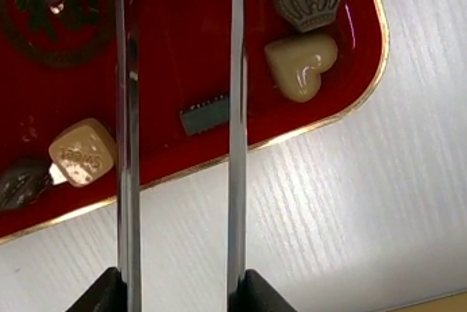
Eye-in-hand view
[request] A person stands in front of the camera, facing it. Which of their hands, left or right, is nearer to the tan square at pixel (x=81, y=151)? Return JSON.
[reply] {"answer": "right"}
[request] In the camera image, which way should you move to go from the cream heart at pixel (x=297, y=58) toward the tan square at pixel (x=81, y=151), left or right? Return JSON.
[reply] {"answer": "left"}
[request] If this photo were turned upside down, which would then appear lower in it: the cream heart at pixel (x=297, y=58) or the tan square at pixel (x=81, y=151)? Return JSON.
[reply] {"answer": "the cream heart"}
